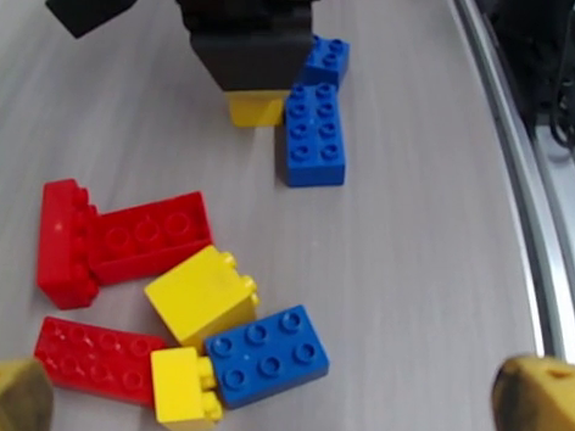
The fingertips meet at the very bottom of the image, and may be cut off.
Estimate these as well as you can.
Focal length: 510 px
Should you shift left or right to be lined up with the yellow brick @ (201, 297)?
left
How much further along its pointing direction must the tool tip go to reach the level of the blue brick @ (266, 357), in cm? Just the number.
8.1
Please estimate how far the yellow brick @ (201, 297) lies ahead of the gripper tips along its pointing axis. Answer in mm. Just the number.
103
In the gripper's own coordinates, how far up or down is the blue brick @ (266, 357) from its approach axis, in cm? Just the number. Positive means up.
-8.7
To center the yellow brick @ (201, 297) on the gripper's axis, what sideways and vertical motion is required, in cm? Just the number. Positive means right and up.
(-2.8, -7.2)
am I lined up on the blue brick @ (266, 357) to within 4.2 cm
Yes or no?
no
